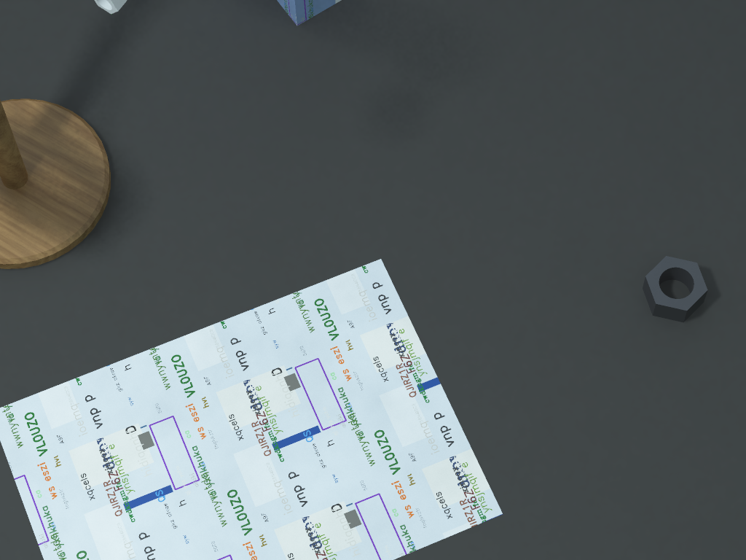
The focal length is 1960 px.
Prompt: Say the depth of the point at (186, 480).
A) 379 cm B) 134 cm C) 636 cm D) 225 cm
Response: B)

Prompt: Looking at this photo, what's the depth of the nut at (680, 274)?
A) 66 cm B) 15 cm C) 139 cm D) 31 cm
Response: C)

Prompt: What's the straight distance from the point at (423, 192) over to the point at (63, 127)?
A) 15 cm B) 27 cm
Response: B)

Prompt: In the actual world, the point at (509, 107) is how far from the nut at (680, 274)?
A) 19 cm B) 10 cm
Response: A)

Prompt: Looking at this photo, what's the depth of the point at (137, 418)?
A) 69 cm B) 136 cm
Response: B)

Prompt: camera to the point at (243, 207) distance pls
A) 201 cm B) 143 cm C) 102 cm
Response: B)

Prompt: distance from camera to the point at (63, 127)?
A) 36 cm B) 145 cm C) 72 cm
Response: B)

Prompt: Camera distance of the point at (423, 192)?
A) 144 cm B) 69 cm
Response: A)

